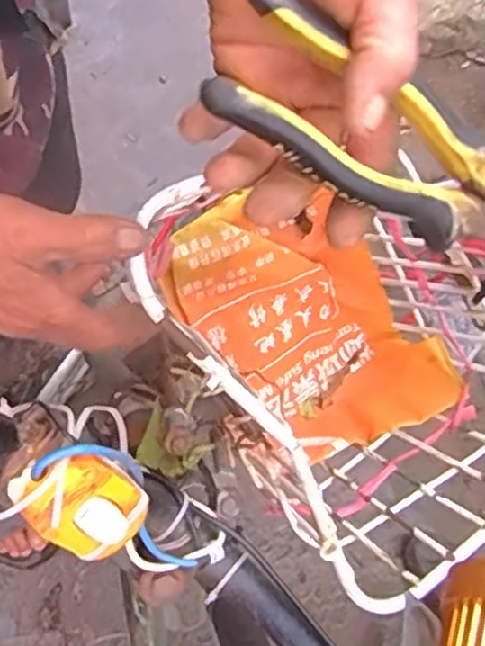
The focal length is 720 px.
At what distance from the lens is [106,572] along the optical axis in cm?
115.0

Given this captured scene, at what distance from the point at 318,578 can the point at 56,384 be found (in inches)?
21.23

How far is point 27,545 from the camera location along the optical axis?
1139 mm

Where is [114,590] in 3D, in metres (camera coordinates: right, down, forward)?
(-0.201, 0.421, 1.148)

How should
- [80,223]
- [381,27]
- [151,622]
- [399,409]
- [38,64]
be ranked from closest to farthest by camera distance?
[381,27], [80,223], [38,64], [151,622], [399,409]

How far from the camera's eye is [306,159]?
0.959ft

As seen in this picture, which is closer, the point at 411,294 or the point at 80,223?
the point at 80,223

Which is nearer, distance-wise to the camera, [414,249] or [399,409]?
[414,249]

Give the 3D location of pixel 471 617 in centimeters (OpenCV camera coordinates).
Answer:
(8.7, 11.2, 27.4)

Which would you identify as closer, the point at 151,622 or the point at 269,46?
the point at 269,46

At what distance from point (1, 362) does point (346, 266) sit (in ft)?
2.61

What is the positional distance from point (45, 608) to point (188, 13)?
44.41 inches

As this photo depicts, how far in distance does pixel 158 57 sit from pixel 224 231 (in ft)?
3.25

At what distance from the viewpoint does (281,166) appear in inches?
12.32

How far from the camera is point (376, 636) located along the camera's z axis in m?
1.17

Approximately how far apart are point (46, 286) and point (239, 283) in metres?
0.26

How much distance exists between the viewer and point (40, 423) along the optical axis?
25.0 cm

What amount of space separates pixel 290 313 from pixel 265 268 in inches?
2.41

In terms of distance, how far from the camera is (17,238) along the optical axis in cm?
35.3

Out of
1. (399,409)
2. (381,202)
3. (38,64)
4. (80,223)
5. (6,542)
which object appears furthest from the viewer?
(6,542)

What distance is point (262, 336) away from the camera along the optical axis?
65.7 cm

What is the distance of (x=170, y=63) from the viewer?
1431 millimetres

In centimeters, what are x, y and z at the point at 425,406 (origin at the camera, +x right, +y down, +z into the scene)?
(16.8, 7.6, 65.9)
